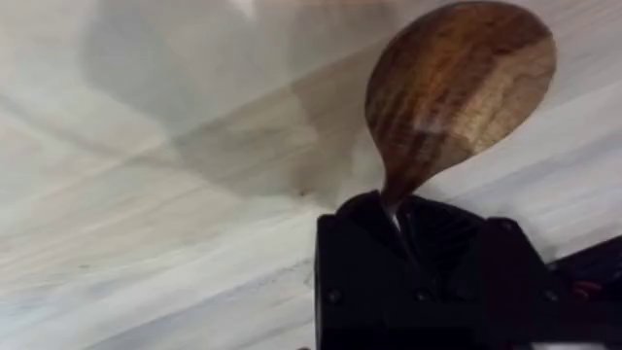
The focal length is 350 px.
Operator: How far does the spot at [216, 153] lie from the point of view of this shot (millimeters)?
Robot: 213
Operator: Distance of the spot at [593, 236] from the lens (millimeters)?
Robot: 346
Operator: Identify the one closer to the camera: the spot at [334, 87] or the spot at [98, 230].
Robot: spot at [334, 87]
Operator: So how far is the spot at [380, 17] from the spot at [593, 236] (millimeters)?
Robot: 324
Operator: How far off is the spot at [273, 71] from whoever took this picture (millimeters)?
Robot: 188
Operator: How far is the spot at [380, 17] from me, looking through this camera (millimeters)?
Robot: 180
Operator: What's the camera's distance to the spot at [54, 141] (millimeters)?
Robot: 190
